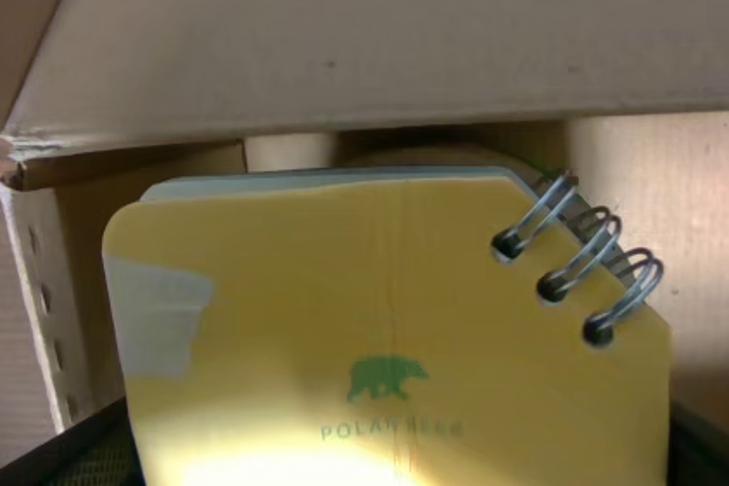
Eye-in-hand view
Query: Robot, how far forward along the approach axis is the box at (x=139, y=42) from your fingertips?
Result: Roughly 2.5 centimeters.
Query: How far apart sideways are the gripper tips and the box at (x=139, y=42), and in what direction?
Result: Left by 4.3 centimeters.
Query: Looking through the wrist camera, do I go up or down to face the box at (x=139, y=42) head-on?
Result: Up.
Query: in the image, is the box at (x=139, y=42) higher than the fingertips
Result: Yes.
